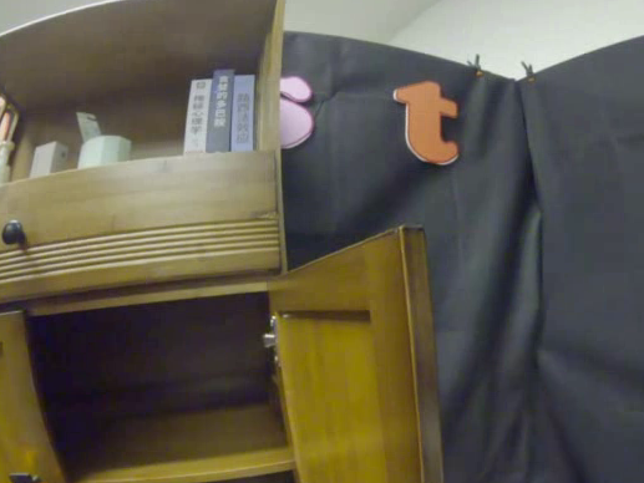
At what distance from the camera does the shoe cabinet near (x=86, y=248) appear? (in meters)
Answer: 0.358m from the camera.
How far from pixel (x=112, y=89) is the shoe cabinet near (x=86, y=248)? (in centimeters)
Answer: It's about 56.3cm.
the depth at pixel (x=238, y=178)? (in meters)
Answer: It's about 0.415m away.
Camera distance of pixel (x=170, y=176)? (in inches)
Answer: Approximately 15.6in.
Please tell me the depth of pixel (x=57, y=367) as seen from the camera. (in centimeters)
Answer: 62.2cm from the camera.
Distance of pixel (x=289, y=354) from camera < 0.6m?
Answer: yes
